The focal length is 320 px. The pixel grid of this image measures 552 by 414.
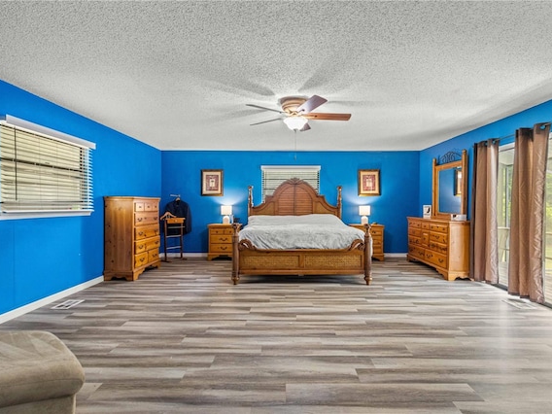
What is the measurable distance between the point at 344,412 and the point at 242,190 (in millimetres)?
6062

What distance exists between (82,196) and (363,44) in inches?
174

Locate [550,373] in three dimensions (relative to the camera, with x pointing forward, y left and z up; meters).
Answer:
(2.31, -2.02, -1.23)

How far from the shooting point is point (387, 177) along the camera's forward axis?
755 cm

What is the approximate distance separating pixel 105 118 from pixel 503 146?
19.5 feet

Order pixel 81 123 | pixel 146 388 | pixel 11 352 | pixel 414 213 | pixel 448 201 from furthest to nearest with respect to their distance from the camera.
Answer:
pixel 414 213 → pixel 448 201 → pixel 81 123 → pixel 146 388 → pixel 11 352

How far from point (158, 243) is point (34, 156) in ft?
9.38

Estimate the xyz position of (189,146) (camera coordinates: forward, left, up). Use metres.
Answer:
(7.19, 1.90, 1.33)

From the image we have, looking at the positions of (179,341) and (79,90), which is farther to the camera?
(79,90)

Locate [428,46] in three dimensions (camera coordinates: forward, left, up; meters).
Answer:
(2.54, -1.21, 1.28)

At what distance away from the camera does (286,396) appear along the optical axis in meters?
2.10

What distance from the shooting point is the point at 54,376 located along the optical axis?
1.44 metres

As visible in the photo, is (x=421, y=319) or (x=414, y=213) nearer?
(x=421, y=319)

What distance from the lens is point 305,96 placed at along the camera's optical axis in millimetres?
3708

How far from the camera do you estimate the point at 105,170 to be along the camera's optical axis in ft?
18.1

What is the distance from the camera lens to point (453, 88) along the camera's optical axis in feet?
11.4

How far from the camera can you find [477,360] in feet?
8.31

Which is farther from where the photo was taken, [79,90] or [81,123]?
[81,123]

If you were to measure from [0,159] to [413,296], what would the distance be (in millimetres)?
5081

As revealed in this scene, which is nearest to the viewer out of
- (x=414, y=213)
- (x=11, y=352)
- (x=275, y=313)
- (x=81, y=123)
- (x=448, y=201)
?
(x=11, y=352)

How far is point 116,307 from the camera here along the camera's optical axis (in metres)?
3.97

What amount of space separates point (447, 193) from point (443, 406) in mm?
5106

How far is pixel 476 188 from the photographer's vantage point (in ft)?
16.9
